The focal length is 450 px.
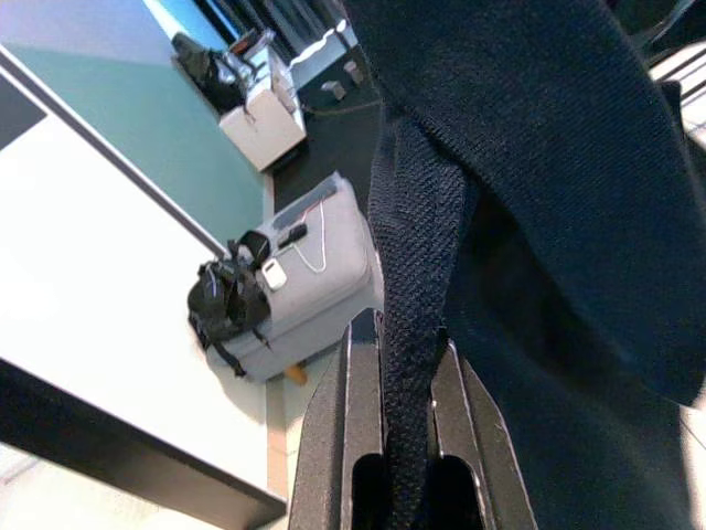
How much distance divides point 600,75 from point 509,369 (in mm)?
68

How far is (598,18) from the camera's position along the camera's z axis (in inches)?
3.17

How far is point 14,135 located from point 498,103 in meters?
1.278

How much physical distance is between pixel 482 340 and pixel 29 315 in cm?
97.0

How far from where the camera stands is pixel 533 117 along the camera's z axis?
8.4 centimetres

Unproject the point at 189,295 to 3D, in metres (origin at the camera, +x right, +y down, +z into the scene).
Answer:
(-0.433, 0.082, 1.155)

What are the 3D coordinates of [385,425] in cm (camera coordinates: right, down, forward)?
(0.4, 2.5, 6.8)

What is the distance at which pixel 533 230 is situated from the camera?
91mm

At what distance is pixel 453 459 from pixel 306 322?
3.551 ft

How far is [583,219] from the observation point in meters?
0.093

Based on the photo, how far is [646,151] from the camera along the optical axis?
0.089 metres

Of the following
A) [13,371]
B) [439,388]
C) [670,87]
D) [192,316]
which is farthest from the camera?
[192,316]

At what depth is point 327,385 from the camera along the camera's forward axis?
7.6 cm

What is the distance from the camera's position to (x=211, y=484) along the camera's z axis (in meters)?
0.983

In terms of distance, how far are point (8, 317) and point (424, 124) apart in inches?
38.08

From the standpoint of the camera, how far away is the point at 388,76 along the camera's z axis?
3.56 inches

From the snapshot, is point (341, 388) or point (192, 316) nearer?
point (341, 388)

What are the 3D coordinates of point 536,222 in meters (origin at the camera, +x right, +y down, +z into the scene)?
(0.037, -0.008, 0.091)

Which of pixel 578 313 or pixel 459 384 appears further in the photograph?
pixel 578 313

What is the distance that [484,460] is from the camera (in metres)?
0.063

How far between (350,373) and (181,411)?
105.4 centimetres

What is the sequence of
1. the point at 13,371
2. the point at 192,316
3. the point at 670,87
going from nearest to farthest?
the point at 670,87
the point at 13,371
the point at 192,316

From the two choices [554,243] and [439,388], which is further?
[554,243]
